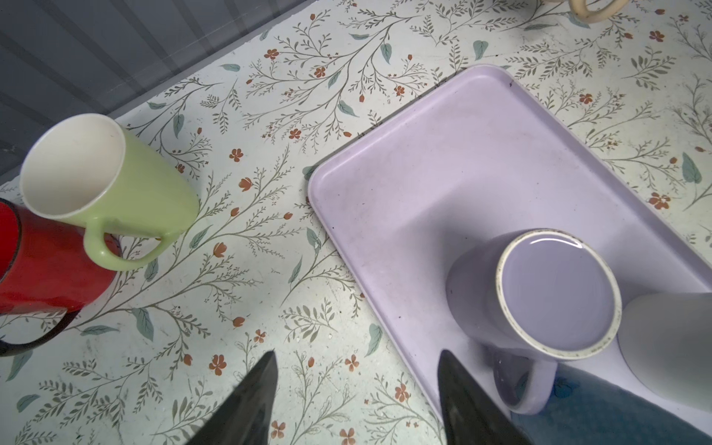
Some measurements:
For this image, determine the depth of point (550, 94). about 11.6in
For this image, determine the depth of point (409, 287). about 9.6in
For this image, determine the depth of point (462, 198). about 10.4in
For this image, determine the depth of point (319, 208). about 10.7in
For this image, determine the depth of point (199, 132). about 12.4in
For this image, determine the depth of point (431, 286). about 9.6in
